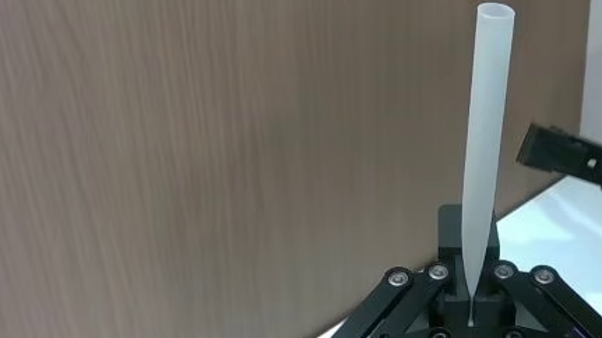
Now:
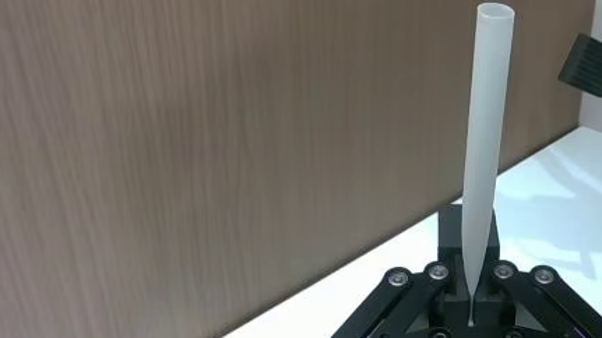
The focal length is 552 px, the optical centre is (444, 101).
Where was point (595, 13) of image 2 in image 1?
[587, 62]
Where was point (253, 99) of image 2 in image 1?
[268, 166]
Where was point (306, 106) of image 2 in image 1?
[316, 168]
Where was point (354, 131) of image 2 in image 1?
[360, 188]
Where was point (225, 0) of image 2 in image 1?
[242, 81]
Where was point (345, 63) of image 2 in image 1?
[350, 127]
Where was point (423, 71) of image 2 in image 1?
[423, 129]
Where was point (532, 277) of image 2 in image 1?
on the gripper
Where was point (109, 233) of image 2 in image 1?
[143, 293]
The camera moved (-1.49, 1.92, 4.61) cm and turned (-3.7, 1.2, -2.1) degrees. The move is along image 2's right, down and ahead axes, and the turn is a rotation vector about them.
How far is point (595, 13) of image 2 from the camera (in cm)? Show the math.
Match in image 1: (587, 62)
Lens distortion: small
Corrected for the turn = (587, 62) rotated by (3.7, -1.2, 2.1) degrees = (578, 31)
Parallax in y = 31 - 13 = 18 px
Pixels from centre = 31 - 101 = -70 px
Depth = (focal length · move down - pixels from centre · move ahead) / parallax = (552 · 1.92 - (-70) · 4.61) / 18 = (1059.84 - (-322.7)) / 18 = 1382.54 / 18 = 76.8 cm
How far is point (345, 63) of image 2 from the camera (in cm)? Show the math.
Match in image 1: (350, 127)
Lens distortion: small
Corrected for the turn = (350, 127) rotated by (3.7, -1.2, 2.1) degrees = (338, 88)
Parallax in y = 88 - 63 = 25 px
Pixels from centre = 88 - 101 = -13 px
Depth = (focal length · move down - pixels from centre · move ahead) / parallax = (552 · 1.92 - (-13) · 4.61) / 25 = (1059.84 - (-59.93)) / 25 = 1119.77 / 25 = 44.8 cm
